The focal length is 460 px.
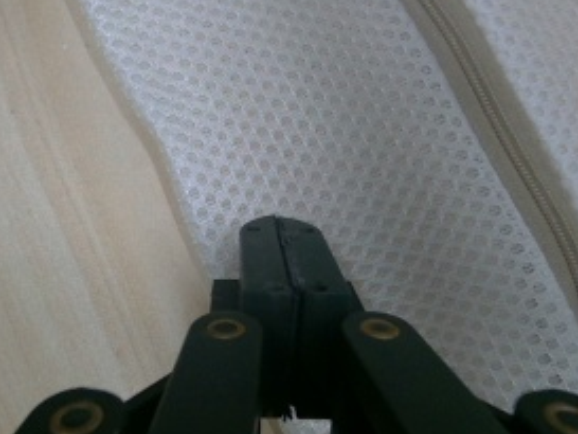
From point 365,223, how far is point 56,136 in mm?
78

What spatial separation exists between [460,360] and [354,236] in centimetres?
3.5

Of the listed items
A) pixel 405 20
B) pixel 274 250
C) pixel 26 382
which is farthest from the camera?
pixel 405 20

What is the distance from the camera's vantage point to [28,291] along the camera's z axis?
104mm

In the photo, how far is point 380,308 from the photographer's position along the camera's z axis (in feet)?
0.35

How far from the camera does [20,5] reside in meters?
0.11

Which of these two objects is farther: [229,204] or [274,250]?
[229,204]

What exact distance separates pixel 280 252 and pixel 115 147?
5.7 centimetres

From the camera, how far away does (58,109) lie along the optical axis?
11.0 cm

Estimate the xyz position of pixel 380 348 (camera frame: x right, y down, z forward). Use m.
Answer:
(0.011, 0.016, 0.059)

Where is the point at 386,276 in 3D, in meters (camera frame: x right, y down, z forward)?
(0.022, 0.013, 0.107)

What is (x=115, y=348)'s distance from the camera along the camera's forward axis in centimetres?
10.5

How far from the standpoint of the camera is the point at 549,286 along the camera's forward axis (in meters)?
0.12

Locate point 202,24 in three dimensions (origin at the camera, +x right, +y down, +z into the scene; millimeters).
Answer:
(-22, -49, 116)

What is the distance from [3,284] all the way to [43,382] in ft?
0.08

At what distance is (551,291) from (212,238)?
0.08 meters

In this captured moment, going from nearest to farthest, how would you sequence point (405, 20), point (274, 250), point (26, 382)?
point (274, 250) → point (26, 382) → point (405, 20)

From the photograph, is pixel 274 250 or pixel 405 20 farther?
pixel 405 20

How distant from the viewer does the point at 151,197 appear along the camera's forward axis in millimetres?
110

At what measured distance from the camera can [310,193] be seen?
10.6 cm

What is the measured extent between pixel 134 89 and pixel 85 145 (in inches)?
0.72

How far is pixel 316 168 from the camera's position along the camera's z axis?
10.6cm

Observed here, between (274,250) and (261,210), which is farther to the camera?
(261,210)
